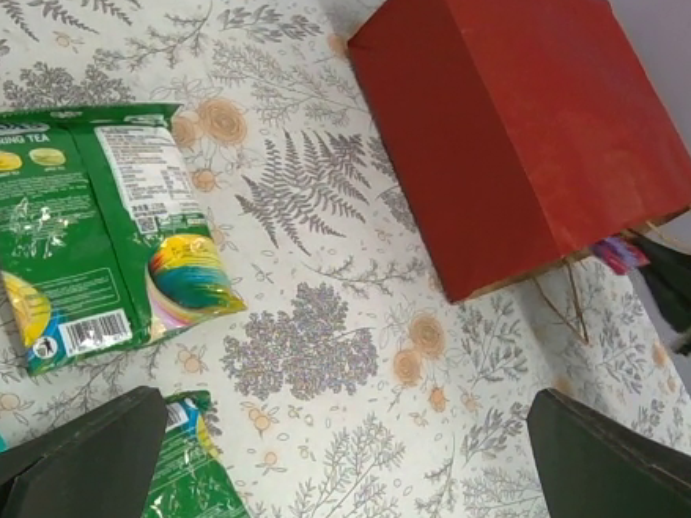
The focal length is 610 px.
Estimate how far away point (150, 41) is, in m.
0.444
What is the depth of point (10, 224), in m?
0.323
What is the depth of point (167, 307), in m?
0.366
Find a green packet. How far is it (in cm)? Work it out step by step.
Position in the image: (98, 227)
Edges: (57, 108), (135, 344)
Size in the image = sqrt((135 - 57)^2 + (344 - 108)^2) = 249 px
Physical size: about 14.7 cm
Depth = focal length * physical size / size in the image = 610 * 14.7 / 249 = 36.0 cm
